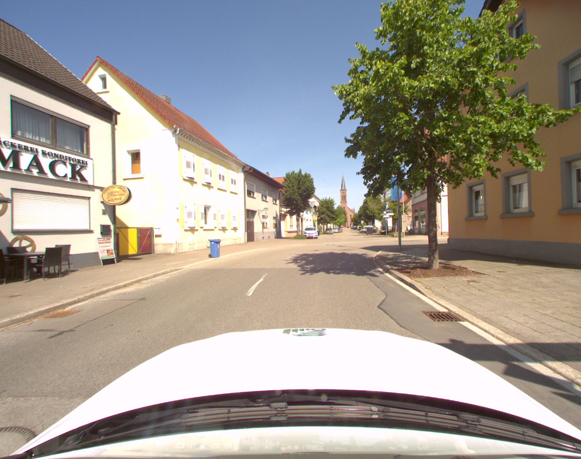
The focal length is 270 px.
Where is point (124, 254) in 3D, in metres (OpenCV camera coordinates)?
(-8.33, 1.23, 13.78)

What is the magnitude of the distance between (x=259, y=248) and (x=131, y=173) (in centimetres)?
916

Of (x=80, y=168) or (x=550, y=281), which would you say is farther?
(x=80, y=168)

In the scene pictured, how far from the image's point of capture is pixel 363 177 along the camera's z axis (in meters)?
9.10

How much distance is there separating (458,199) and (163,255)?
51.2 feet

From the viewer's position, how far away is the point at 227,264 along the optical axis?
11.4m

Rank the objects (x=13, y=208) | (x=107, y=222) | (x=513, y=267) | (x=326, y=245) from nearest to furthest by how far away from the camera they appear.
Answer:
(x=513, y=267)
(x=13, y=208)
(x=107, y=222)
(x=326, y=245)

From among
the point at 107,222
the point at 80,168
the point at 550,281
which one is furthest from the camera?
the point at 107,222

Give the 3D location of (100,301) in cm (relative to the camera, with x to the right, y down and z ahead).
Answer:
(-415, 157, 602)

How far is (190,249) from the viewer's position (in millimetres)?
17025

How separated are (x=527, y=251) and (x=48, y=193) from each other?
16443mm

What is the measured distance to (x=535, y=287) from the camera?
17.8ft

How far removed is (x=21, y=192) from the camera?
28.4ft

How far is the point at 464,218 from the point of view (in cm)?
1220

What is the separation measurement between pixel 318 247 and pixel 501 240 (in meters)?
11.0

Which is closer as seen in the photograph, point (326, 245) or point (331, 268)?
point (331, 268)

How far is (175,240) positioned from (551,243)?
16.5 meters

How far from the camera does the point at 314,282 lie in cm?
731

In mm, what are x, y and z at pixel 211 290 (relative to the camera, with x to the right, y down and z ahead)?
(-1937, 1499, 6667)

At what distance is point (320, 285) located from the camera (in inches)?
266

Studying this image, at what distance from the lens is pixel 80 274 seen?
29.4ft

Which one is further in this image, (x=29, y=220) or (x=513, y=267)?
(x=29, y=220)

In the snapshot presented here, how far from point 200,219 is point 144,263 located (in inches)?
260
